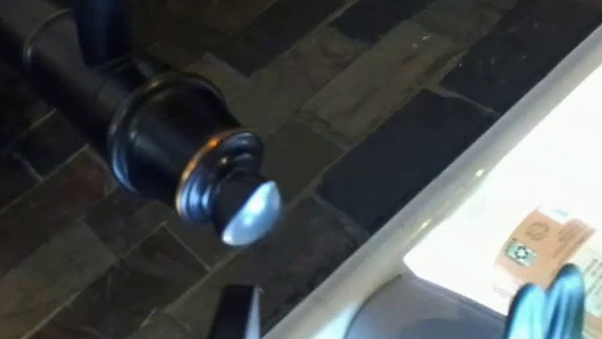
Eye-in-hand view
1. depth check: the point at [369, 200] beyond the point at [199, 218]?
yes
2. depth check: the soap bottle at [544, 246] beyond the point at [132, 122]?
yes
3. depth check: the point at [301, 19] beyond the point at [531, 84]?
yes
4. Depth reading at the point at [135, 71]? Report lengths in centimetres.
30.2cm
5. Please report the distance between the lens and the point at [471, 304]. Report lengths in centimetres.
30.3cm
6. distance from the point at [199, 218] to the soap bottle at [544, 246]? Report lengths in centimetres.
17.0cm
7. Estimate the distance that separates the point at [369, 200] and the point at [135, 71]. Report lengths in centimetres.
13.8cm
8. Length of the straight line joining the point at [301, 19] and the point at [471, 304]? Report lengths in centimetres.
25.2cm
